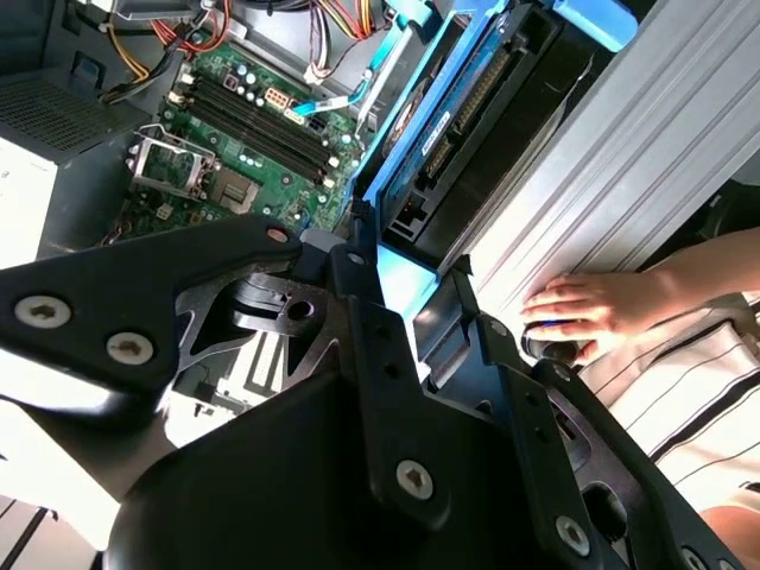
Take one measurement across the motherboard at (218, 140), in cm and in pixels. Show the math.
True size ≈ 19.4 cm
Edge pixels: (135, 145), (354, 132)
Size in pixels = √((354 - 135)² + (145 - 132)²) = 219 px
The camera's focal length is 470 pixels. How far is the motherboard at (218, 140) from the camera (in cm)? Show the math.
Distance from the camera = focal length × true size / size in pixels = 470 × 19.4 / 219 = 41.6 cm
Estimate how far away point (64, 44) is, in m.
0.40
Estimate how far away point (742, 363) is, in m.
0.56
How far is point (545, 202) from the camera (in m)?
0.48
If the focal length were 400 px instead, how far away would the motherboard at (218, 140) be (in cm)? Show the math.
Distance from the camera = focal length × true size / size in pixels = 400 × 19.4 / 219 = 35.4 cm
